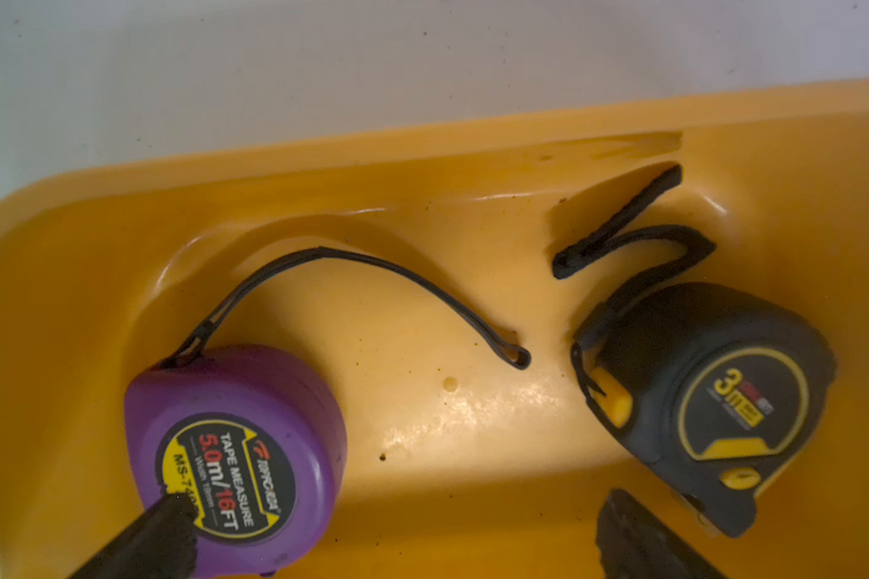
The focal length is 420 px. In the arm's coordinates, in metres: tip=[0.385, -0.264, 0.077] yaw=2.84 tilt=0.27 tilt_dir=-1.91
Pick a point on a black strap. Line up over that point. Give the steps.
Black strap: pixel (509, 351)
Going straight down, the gripper lands at: (394, 381)
Offset right in the picture ≈ 0.043 m
Offset up in the picture ≈ 0.011 m
Picture right, in the arm's axes = (cos(yaw), sin(yaw)) = (cos(2.84), sin(2.84)) = (-0.955, 0.297)
Picture up, in the arm's axes = (-sin(yaw), cos(yaw)) = (-0.297, -0.955)
Move = offset right × picture right + offset up × picture up = 0.043 × (-0.955, 0.297) + 0.011 × (-0.297, -0.955) = (-0.044, 0.002) m
Goal = tip + move = (0.385, -0.264) + (-0.044, 0.002) = (0.341, -0.262) m
Distance to move = √((-0.044)² + 0.002²) = 0.044 m
Already lined up (within 0.02 m)? 0.044 ≥ 0.02, so no
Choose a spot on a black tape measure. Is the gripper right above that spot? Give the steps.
Black tape measure: pixel (707, 377)
Going straight down, the gripper lands at: (394, 381)
Offset right in the picture ≈ 0.091 m
Offset up in the picture ≈ 0.016 m
Picture right, in the arm's axes = (cos(yaw), sin(yaw)) = (cos(2.84), sin(2.84)) = (-0.955, 0.297)
Picture up, in the arm's axes = (-sin(yaw), cos(yaw)) = (-0.297, -0.955)
Move = offset right × picture right + offset up × picture up = 0.091 × (-0.955, 0.297) + 0.016 × (-0.297, -0.955) = (-0.092, 0.012) m
Goal = tip + move = (0.385, -0.264) + (-0.092, 0.012) = (0.293, -0.252) m
Distance to move = √((-0.092)² + 0.012²) = 0.093 m
Lined up (within 0.02 m)? 0.093 ≥ 0.02, so no
